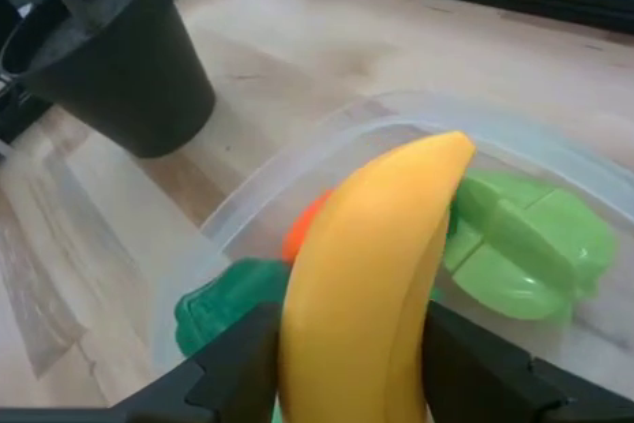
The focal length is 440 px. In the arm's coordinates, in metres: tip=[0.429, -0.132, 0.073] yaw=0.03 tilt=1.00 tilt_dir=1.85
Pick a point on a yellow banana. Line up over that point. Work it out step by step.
Yellow banana: pixel (372, 288)
Spot straight below the gripper: (348, 317)
Error right in the picture ≈ 0.011 m
Error up in the picture ≈ -0.004 m
Picture right, in the arm's axes = (cos(yaw), sin(yaw)) = (cos(0.03), sin(0.03)) = (1.000, 0.030)
Picture up, in the arm's axes = (-sin(yaw), cos(yaw)) = (-0.030, 1.000)
Move = error right * picture right + error up * picture up = 0.011 * (1.000, 0.030) + (-0.004) * (-0.030, 1.000) = (0.011, -0.004) m
New position = tip + move = (0.429, -0.132) + (0.011, -0.004) = (0.440, -0.136) m
Length of the move = sqrt(0.011^2 + (-0.004)^2) = 0.012 m
Lined up before moving (within 0.02 m)? 0.012 < 0.02, so yes
